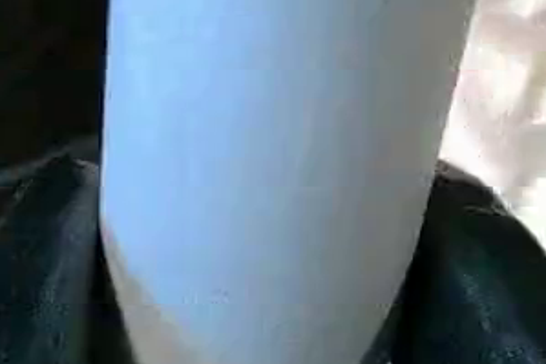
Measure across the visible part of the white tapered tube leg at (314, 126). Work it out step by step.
Actual span ≈ 3.6 cm
Endpoints: (107, 117), (439, 133)
Apparent span = sqrt((439 - 107)^2 + (133 - 117)^2) = 332 px
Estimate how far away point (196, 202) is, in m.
0.074
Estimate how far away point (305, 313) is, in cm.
7.7
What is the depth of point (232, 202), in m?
0.073
